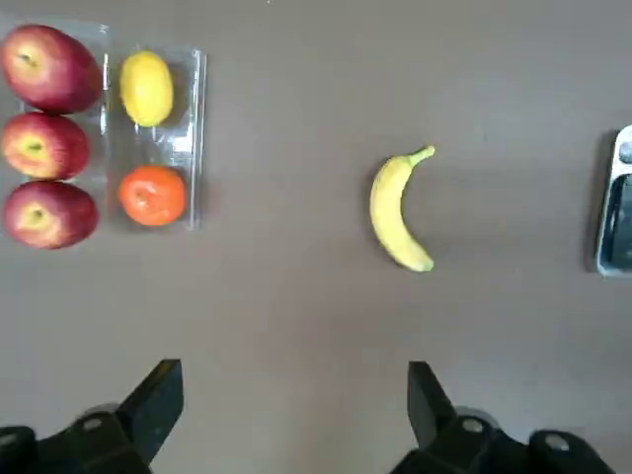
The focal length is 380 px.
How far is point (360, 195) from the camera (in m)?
0.54
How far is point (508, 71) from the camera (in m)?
0.51
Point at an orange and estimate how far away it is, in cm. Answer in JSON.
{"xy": [152, 193], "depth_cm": 44.6}
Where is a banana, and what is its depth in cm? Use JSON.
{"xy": [409, 254], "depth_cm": 53.4}
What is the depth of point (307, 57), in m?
0.50
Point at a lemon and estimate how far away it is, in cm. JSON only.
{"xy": [145, 76], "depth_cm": 41.6}
